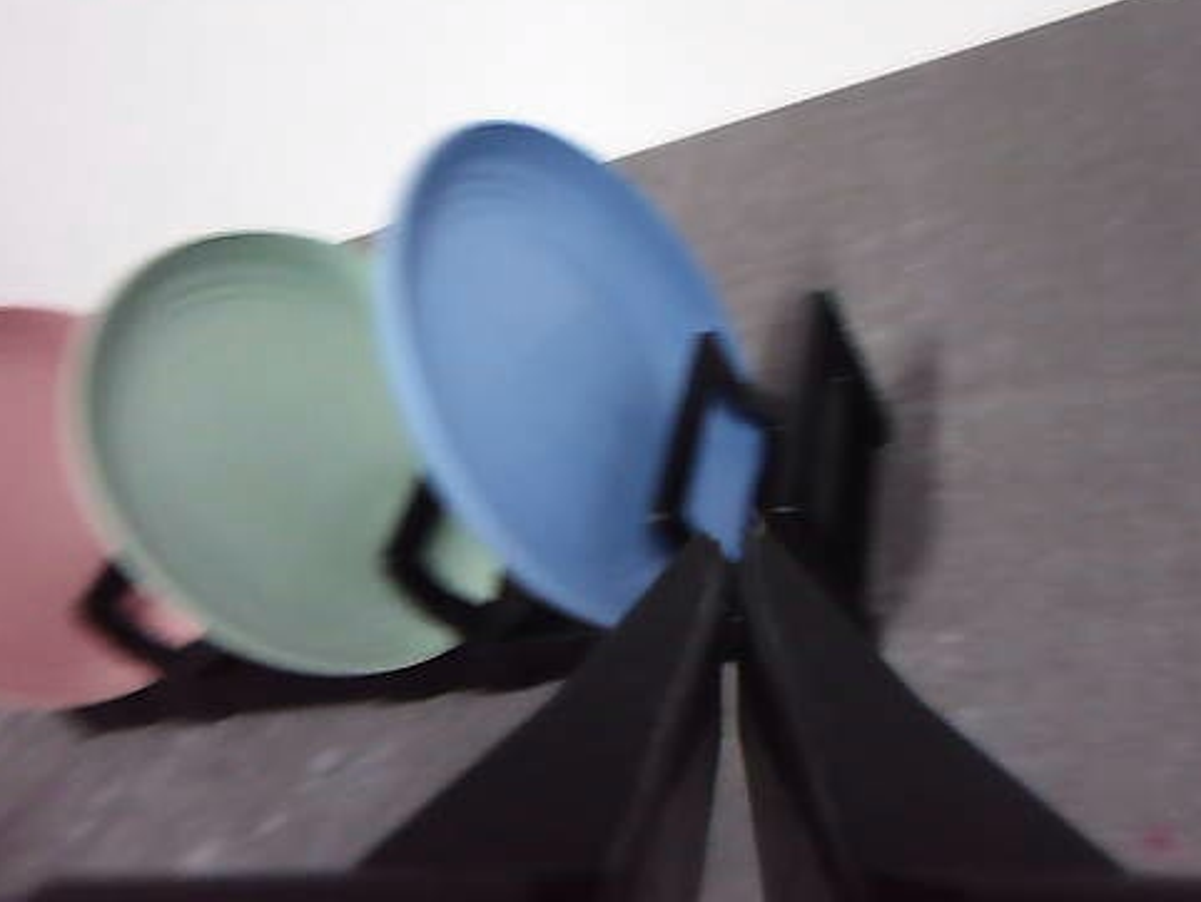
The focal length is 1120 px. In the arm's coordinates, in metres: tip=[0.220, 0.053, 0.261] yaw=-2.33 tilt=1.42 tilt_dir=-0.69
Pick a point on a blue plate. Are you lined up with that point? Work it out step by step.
Blue plate: pixel (546, 305)
Where the gripper would land if lowered straight down: below the picture
Gap right in the picture ≈ -0.123 m
Gap up in the picture ≈ 0.285 m
Picture right, in the arm's axes = (cos(yaw), sin(yaw)) = (cos(-2.33), sin(-2.33)) = (-0.688, -0.725)
Picture up, in the arm's axes = (-sin(yaw), cos(yaw)) = (0.725, -0.688)
Move = gap right * picture right + gap up * picture up = -0.123 * (-0.688, -0.725) + 0.285 * (0.725, -0.688) = (0.291, -0.107) m
Goal = tip + move = (0.220, 0.053) + (0.291, -0.107) = (0.511, -0.054) m
Length of the move = sqrt(0.291^2 + (-0.107)^2) = 0.310 m
Lined up (within 0.02 m)? 0.310 >= 0.02, so no
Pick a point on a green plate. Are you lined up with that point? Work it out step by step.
Green plate: pixel (247, 464)
Where the gripper would land if lowered straight down: below the picture
Gap right in the picture ≈ -0.260 m
Gap up in the picture ≈ 0.264 m
Picture right, in the arm's axes = (cos(yaw), sin(yaw)) = (cos(-2.33), sin(-2.33)) = (-0.688, -0.725)
Picture up, in the arm's axes = (-sin(yaw), cos(yaw)) = (0.725, -0.688)
Move = gap right * picture right + gap up * picture up = -0.260 * (-0.688, -0.725) + 0.264 * (0.725, -0.688) = (0.370, 0.007) m
Goal = tip + move = (0.220, 0.053) + (0.370, 0.007) = (0.590, 0.060) m
Length of the move = sqrt(0.370^2 + 0.007^2) = 0.370 m
Lined up (within 0.02 m)? 0.370 >= 0.02, so no
